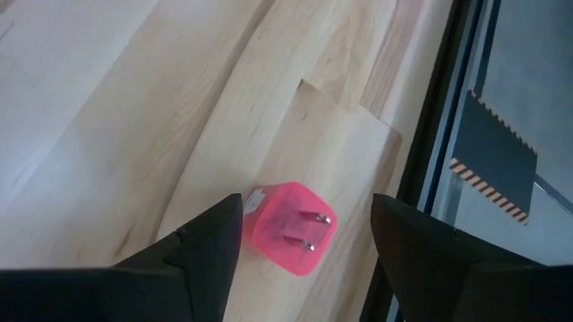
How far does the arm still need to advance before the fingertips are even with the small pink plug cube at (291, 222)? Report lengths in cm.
1.0 cm
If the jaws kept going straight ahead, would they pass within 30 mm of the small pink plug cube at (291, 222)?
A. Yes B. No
A
